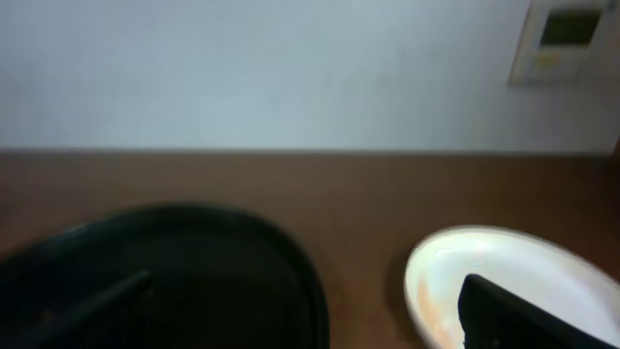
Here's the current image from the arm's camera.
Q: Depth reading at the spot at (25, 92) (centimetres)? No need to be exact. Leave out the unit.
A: 60
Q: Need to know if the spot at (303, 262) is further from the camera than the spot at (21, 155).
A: No.
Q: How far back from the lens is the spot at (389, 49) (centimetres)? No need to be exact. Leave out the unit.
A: 55
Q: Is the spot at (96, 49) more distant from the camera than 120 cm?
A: No.
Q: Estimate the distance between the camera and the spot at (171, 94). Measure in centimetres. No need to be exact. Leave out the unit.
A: 59
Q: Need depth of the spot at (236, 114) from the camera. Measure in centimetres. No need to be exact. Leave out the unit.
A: 61
